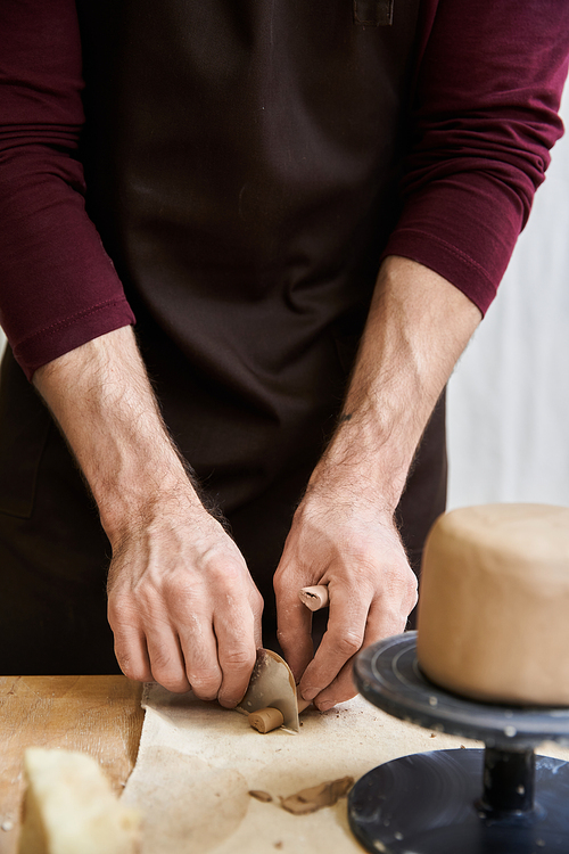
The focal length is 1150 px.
Give me the range from the camera to the clay scrap near (318, 796). Use m. Digits only.
Answer:
0.637
Which one is more distant from the lens: the spot at pixel (541, 30) or the spot at pixel (554, 696)?
Answer:
spot at pixel (541, 30)
I want to know how far the spot at pixel (257, 178) is from the camera. Use m. Digits only.
Answer:
0.867
